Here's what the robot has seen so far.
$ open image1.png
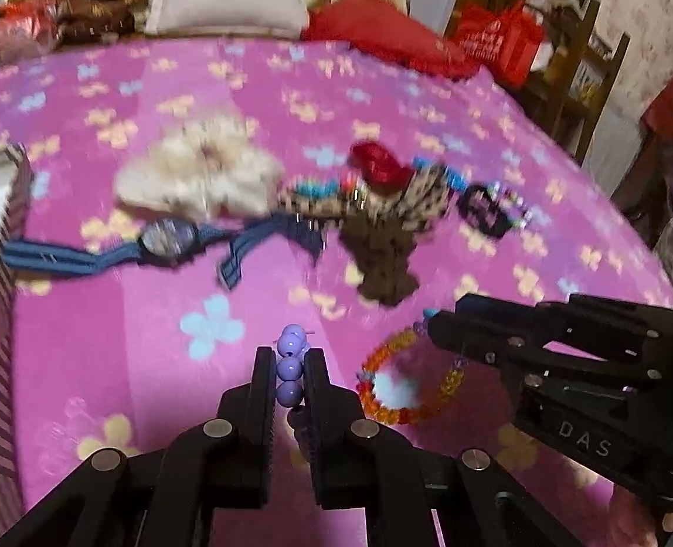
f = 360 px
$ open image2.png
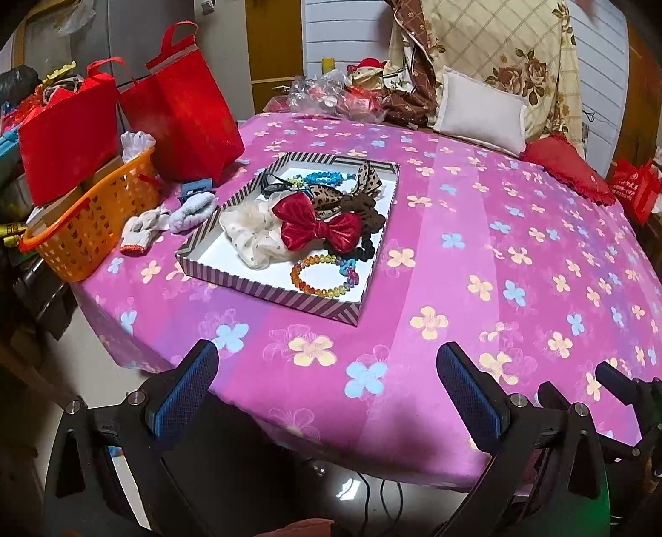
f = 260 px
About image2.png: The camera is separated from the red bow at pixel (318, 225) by 12 in.
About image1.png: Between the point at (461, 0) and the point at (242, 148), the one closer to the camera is the point at (242, 148).
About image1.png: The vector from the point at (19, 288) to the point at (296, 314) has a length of 7 in.
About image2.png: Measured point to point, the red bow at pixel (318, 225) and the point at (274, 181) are 8 in apart.
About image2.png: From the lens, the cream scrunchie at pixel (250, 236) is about 12 in away.
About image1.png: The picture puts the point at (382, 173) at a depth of 12 in.
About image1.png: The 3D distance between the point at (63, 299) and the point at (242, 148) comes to 7 in.
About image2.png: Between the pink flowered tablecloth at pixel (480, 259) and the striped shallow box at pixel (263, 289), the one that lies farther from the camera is the pink flowered tablecloth.
